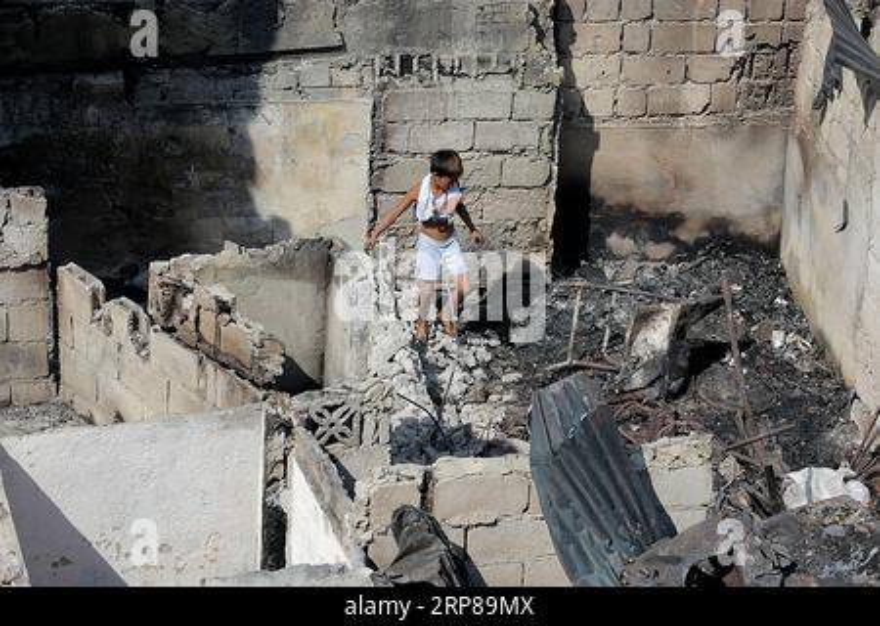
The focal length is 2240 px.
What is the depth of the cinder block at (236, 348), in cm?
1121.5
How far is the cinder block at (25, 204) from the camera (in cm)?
1228.9
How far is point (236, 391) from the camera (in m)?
10.969
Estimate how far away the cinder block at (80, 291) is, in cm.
1234.4
